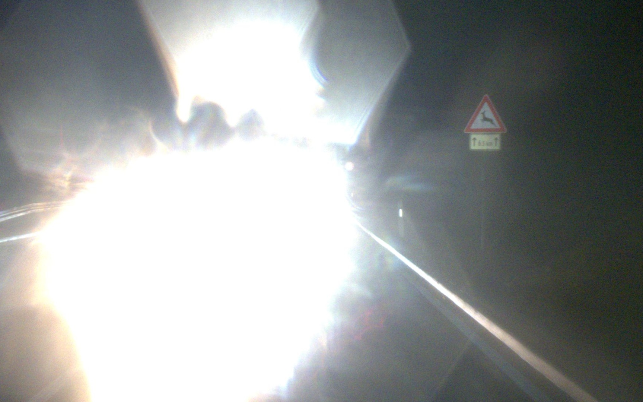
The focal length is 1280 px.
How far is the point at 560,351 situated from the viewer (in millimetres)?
11150

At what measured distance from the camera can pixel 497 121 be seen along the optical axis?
24.3m

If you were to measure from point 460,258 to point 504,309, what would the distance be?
32.4 ft

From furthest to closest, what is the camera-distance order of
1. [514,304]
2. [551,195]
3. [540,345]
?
1. [551,195]
2. [514,304]
3. [540,345]

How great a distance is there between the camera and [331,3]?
43.7m

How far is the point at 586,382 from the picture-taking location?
941cm

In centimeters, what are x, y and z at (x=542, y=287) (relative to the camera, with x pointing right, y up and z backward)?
(293, -115, -1694)

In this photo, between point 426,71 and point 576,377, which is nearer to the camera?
point 576,377

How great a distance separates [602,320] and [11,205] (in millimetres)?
23395

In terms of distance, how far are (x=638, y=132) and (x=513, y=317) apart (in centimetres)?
774

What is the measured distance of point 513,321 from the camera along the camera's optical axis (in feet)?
44.7

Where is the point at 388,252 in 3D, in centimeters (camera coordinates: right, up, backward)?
(151, -114, -2859)

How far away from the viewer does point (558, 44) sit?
2951 cm

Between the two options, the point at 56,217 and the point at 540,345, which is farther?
the point at 56,217

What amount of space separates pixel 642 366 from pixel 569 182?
602 inches

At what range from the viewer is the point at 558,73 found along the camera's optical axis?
96.9 ft

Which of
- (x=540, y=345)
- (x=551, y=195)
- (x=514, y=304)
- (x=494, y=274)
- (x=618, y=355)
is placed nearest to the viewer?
(x=540, y=345)

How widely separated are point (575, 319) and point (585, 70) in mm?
10157

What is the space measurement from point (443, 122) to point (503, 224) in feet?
7.37

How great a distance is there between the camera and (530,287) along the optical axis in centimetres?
1720

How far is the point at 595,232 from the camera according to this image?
66.8 feet

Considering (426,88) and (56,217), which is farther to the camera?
(56,217)

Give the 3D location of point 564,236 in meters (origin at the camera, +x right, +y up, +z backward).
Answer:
(4.21, -0.62, -22.12)
